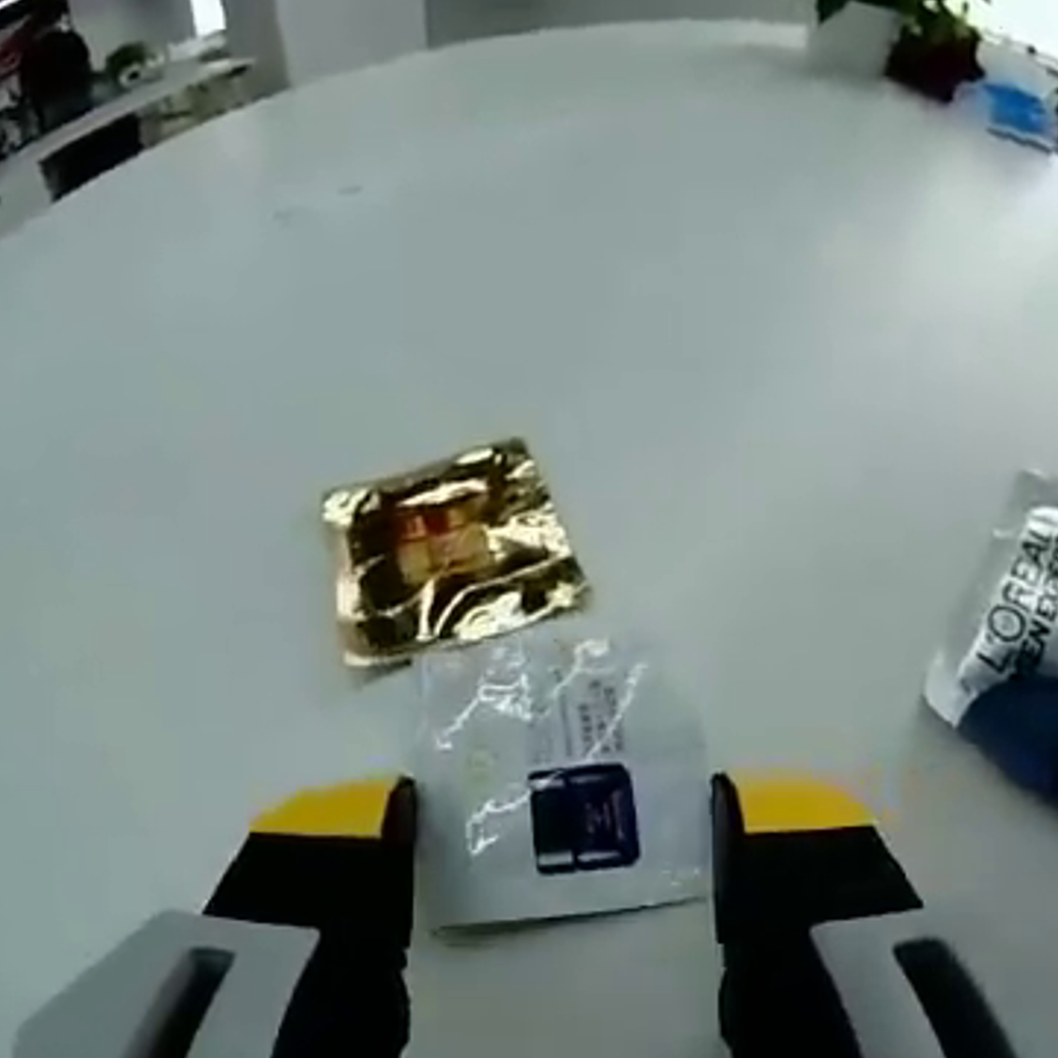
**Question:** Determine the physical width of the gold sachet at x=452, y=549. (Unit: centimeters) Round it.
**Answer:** 6

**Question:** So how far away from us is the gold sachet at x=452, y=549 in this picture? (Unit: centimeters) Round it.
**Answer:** 17

